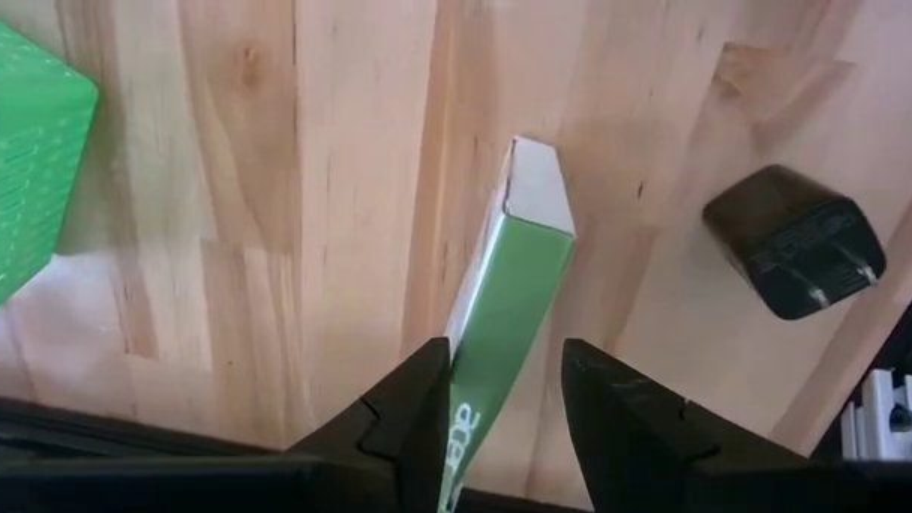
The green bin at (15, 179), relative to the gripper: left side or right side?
left
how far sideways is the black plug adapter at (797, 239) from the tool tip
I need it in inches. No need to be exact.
right 3 in
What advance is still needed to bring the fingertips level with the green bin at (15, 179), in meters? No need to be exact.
about 0.06 m
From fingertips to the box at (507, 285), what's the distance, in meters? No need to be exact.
about 0.02 m
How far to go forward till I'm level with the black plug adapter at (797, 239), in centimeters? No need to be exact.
about 3 cm
